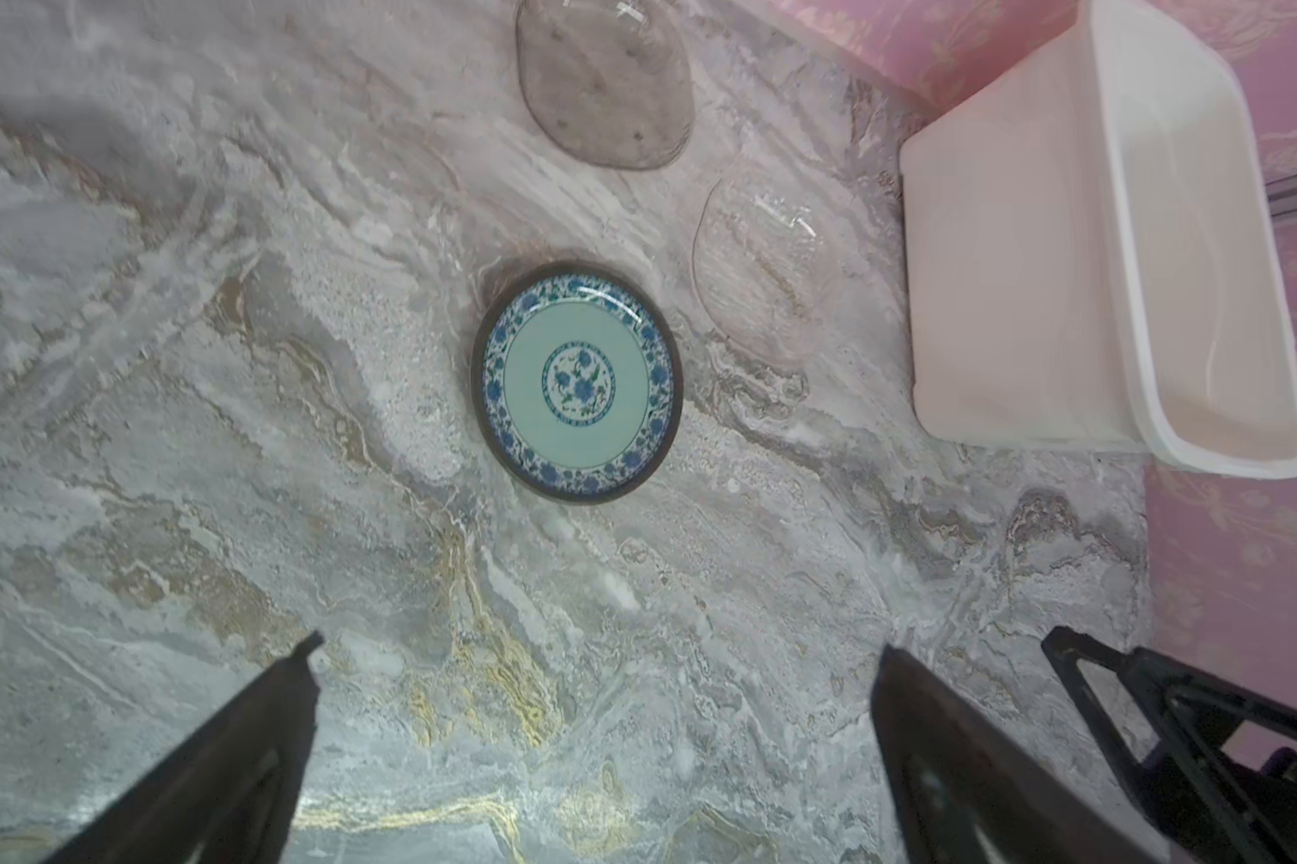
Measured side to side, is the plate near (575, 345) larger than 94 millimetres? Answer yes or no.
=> Yes
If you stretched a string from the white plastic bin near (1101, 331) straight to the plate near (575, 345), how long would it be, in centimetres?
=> Somewhere around 35.0 centimetres.
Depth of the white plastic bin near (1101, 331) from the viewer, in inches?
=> Looks like 15.1 inches.
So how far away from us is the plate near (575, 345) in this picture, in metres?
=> Roughly 0.398 metres from the viewpoint.
